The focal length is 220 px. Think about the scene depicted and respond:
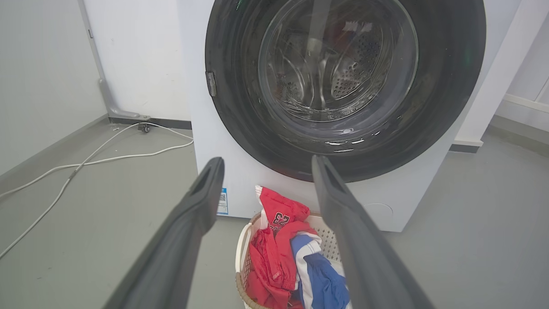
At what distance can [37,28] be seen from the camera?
74.6cm

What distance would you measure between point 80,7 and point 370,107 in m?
1.241

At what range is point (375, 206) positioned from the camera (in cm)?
62.0

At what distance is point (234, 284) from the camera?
0.548 m

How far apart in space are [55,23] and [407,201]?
1.392m

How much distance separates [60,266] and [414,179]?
94.3 cm

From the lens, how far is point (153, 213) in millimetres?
726

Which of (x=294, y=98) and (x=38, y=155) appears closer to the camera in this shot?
(x=294, y=98)

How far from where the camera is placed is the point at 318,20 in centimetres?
41.0

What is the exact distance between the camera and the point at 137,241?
2.102 feet

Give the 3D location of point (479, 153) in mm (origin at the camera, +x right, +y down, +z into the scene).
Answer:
(1101, -4, 1140)

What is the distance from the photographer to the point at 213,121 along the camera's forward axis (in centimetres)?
51.3

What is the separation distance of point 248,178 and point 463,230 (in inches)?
29.32

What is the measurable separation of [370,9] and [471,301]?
73.2 cm

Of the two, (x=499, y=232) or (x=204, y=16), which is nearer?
(x=204, y=16)

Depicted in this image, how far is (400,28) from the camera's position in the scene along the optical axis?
40.0 centimetres

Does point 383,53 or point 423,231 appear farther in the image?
point 423,231

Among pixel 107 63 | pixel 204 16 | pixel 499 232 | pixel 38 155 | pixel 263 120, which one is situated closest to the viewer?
pixel 204 16

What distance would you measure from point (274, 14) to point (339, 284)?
54.4cm

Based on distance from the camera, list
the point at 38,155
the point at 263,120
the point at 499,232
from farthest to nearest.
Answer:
the point at 38,155
the point at 499,232
the point at 263,120

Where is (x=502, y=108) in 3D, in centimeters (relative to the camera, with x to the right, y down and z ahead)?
(149.8, -29.9, 135.7)

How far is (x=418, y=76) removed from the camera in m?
0.405

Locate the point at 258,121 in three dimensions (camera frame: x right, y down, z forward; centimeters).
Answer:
(-3.5, -7.1, 47.8)
